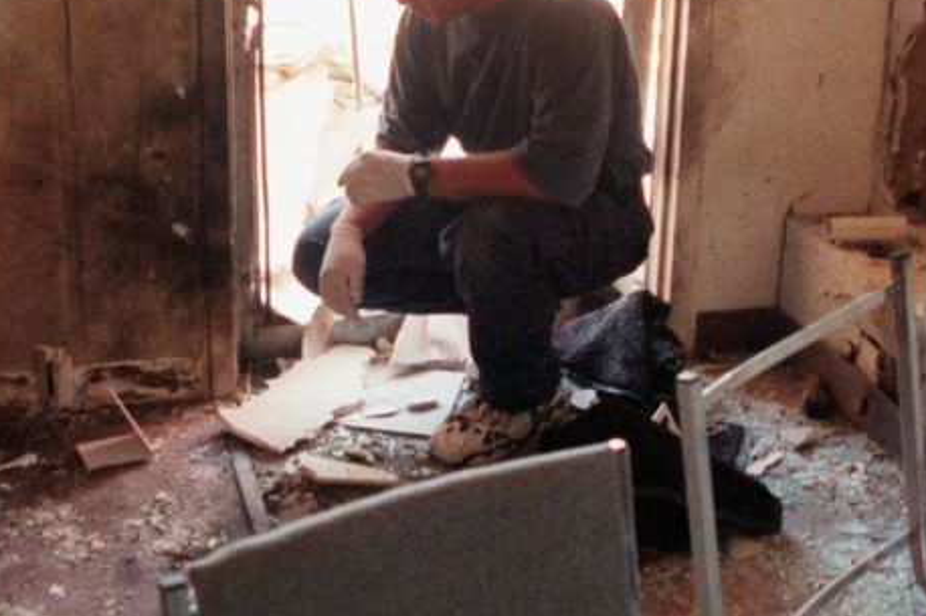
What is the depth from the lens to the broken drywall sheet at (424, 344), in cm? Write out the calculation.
Edge pixels: (393, 344), (469, 344)
Actual span across the line of sight ≈ 18.0 cm
Apparent span = 469 - 393 = 76 px
Focal length ≈ 1720 px
Distance = focal length × actual span / apparent span = 1720 × 18.0 / 76 = 407.4 cm
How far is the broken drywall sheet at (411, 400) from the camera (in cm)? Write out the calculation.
Edge pixels: (341, 424), (467, 376)
Actual span across the line of sight ≈ 29.8 cm
Apparent span = √((467 - 341)² + (424 - 376)²) = 135 px
Distance = focal length × actual span / apparent span = 1720 × 29.8 / 135 = 379.7 cm
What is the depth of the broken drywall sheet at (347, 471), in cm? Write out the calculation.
Edge pixels: (295, 466), (400, 479)
Actual span across the line of sight ≈ 21.4 cm
Apparent span = √((400 - 295)² + (479 - 466)²) = 106 px
Distance = focal length × actual span / apparent span = 1720 × 21.4 / 106 = 347.2 cm
